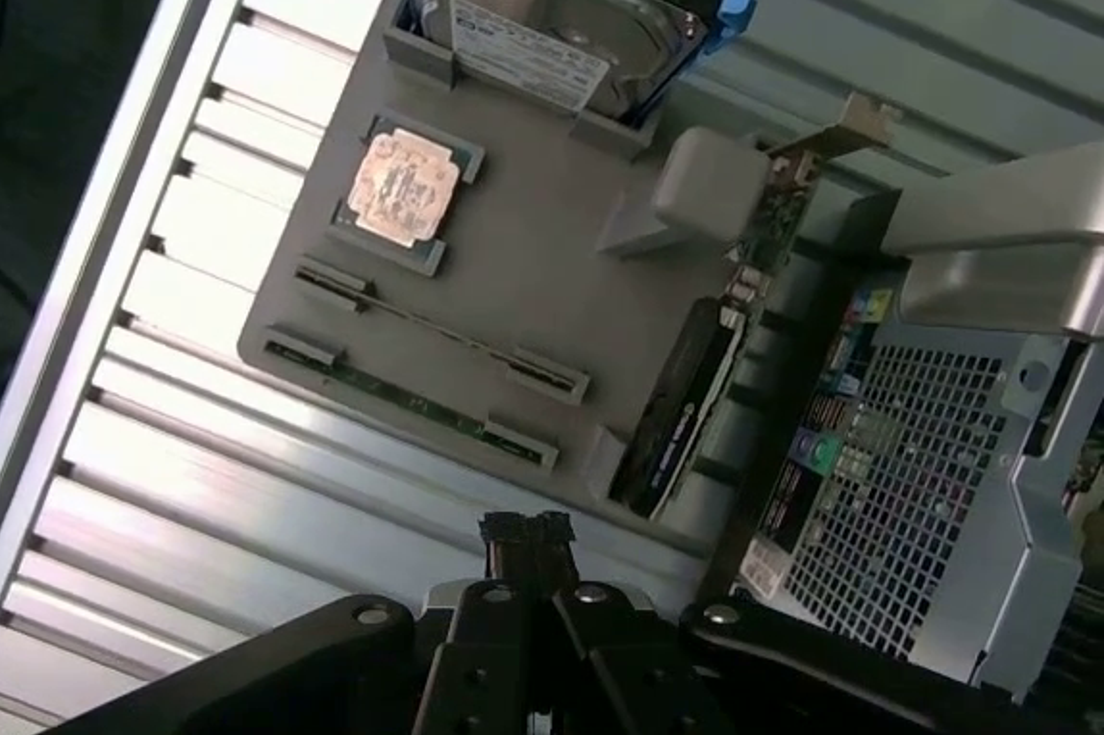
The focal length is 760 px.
### Give your best guess for how wide the processor chip near (404, 181) is. Answer in centimetres.
Around 4.3 cm

### Can you tell me whether the processor chip near (404, 181) or the hard drive is closer to the camera?
The hard drive

